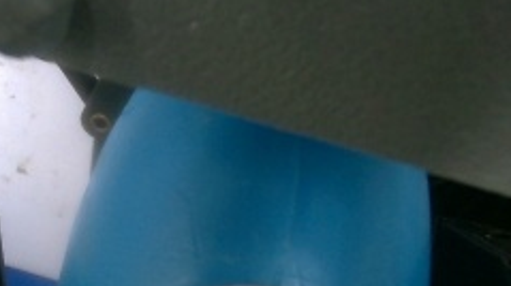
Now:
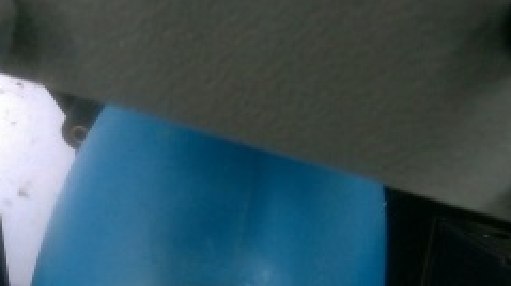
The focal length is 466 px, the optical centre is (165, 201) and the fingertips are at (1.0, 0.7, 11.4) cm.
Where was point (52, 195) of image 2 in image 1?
[53, 174]
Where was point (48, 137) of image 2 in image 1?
[49, 113]
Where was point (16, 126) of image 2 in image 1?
[15, 100]
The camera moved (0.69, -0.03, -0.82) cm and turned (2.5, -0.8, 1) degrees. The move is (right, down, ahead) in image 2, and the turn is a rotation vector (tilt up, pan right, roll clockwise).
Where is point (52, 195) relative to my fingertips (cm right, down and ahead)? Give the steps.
Match in image 1: (53, 174)
Lens distortion: small
Corrected for the turn = (53, 174) rotated by (-2.5, 0.8, -1) degrees = (60, 196)
Shift in x = 60 − 52 = 8 px, too small to triangulate
Depth by eye ≈ 34.8 cm
Right of the camera = (x − centre x) × depth / focal length = (52 − 165) × 34.8 / 466 = -8.4 cm
Down from the camera = (y − centre y) × depth / focal length = (195 − 201) × 34.8 / 466 = -0.4 cm
From the fingertips = (right, down, depth) − fingertips = (-8.4, -0.4, 34.8) − (1.0, 0.7, 11.4) = (-9.4, -1.1, 23.4) cm
Would the fingertips close on that exact spot? no
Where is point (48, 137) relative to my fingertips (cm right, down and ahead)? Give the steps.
Match in image 1: (49, 113)
Lens distortion: small
Corrected for the turn = (49, 113) rotated by (-2.5, 0.8, -1) degrees = (55, 136)
Shift in x = 55 − 48 = 7 px, too small to triangulate
Depth by eye ≈ 33.8 cm
Right of the camera = (x − centre x) × depth / focal length = (48 − 165) × 33.8 / 466 = -8.5 cm
Down from the camera = (y − centre y) × depth / focal length = (137 − 201) × 33.8 / 466 = -4.6 cm
From the fingertips = (right, down, depth) − fingertips = (-8.5, -4.6, 33.8) − (1.0, 0.7, 11.4) = (-9.5, -5.3, 22.4) cm
Would the fingertips close on that exact spot? no
